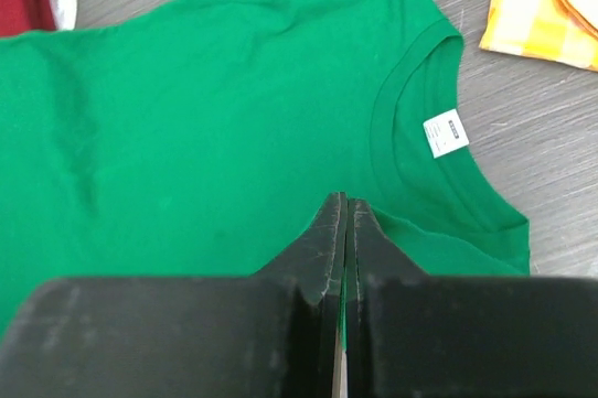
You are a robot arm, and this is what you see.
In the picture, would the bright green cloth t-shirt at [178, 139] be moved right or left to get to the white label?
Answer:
Right.
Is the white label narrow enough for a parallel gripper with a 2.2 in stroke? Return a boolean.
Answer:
True
